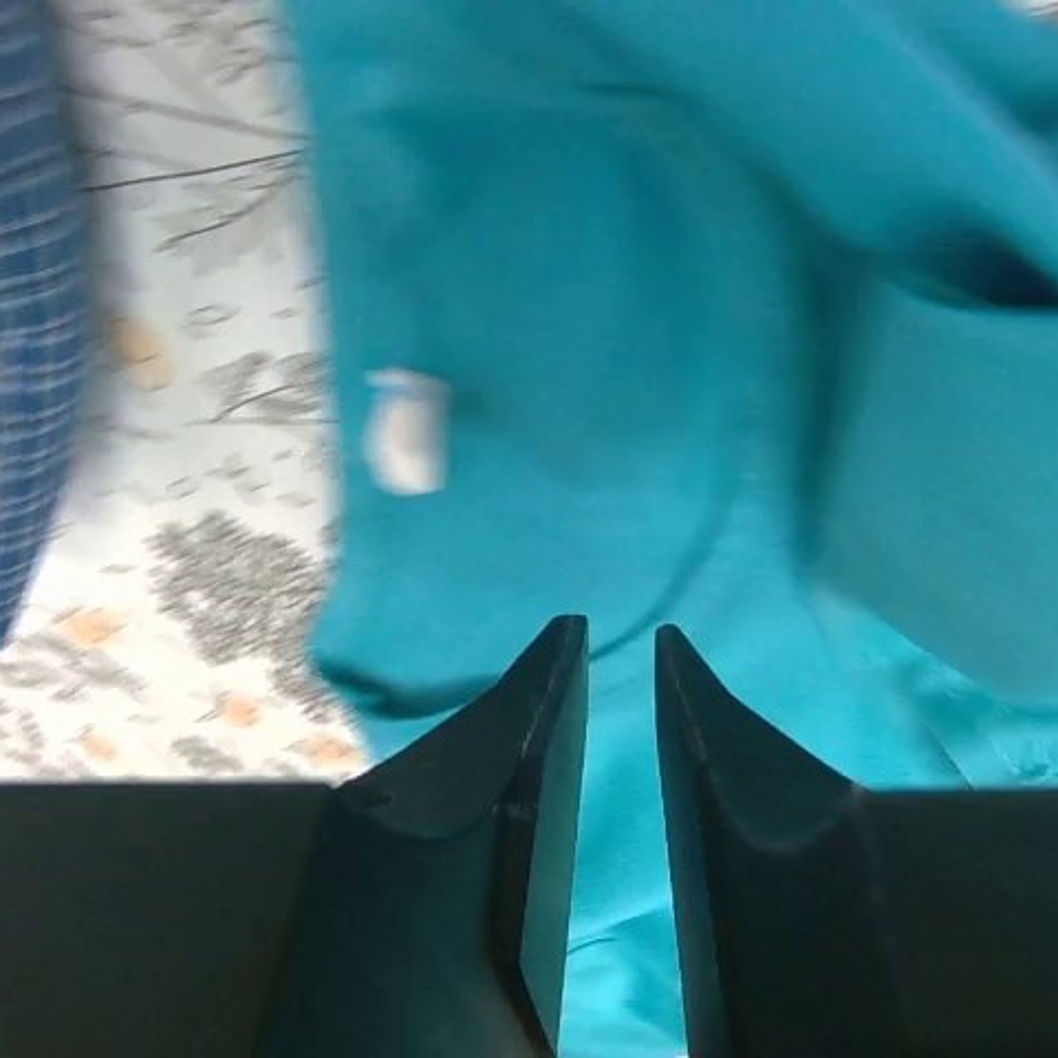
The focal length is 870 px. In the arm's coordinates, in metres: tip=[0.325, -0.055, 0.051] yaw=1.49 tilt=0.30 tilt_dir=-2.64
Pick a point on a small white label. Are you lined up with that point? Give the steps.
Small white label: at (406, 430)
Where the gripper would land: (646, 519)
Error right in the image ≈ -0.049 m
Error up in the image ≈ 0.018 m
Image right, in the arm's axes = (cos(yaw), sin(yaw)) = (cos(1.49), sin(1.49)) = (0.081, 0.997)
Image up, in the arm's axes = (-sin(yaw), cos(yaw)) = (-0.997, 0.081)
Move = error right * image right + error up * image up = -0.049 * (0.081, 0.997) + 0.018 * (-0.997, 0.081) = (-0.022, -0.047) m
Target = tip + move = (0.325, -0.055) + (-0.022, -0.047) = (0.303, -0.102) m
Distance to move = sqrt((-0.022)^2 + (-0.047)^2) = 0.052 m
Lined up (within 0.02 m)? 0.052 >= 0.02, so no
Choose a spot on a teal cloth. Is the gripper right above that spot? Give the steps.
Teal cloth: at (887, 342)
Where the gripper would land: (646, 519)
Error right in the image ≈ 0.039 m
Error up in the image ≈ 0.047 m
Image right, in the arm's axes = (cos(yaw), sin(yaw)) = (cos(1.49), sin(1.49)) = (0.081, 0.997)
Image up, in the arm's axes = (-sin(yaw), cos(yaw)) = (-0.997, 0.081)
Move = error right * image right + error up * image up = 0.039 * (0.081, 0.997) + 0.047 * (-0.997, 0.081) = (-0.044, 0.043) m
Target = tip + move = (0.325, -0.055) + (-0.044, 0.043) = (0.281, -0.012) m
Distance to move = sqrt((-0.044)^2 + 0.043^2) = 0.062 m
Lined up (within 0.02 m)? 0.062 >= 0.02, so no
